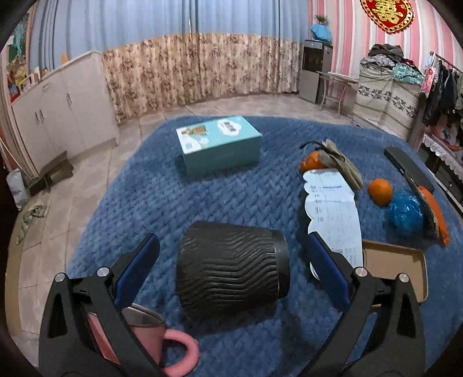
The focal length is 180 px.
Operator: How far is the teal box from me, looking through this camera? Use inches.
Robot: 9.0 inches
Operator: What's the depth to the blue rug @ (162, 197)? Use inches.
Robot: 8.5 inches
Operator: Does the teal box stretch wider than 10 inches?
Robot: nope
